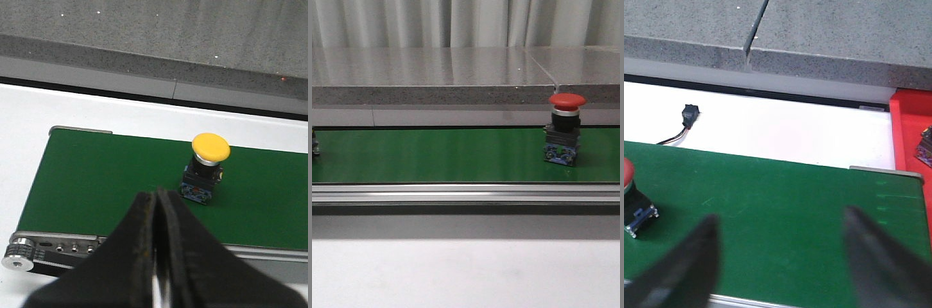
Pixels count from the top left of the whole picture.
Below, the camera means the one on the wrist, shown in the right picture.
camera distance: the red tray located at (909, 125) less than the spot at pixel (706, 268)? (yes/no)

No

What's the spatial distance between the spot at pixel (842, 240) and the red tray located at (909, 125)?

25.5 cm or so.

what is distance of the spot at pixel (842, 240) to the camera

Maybe 30.7 cm.

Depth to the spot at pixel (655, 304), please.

I'd say 6.6 cm.

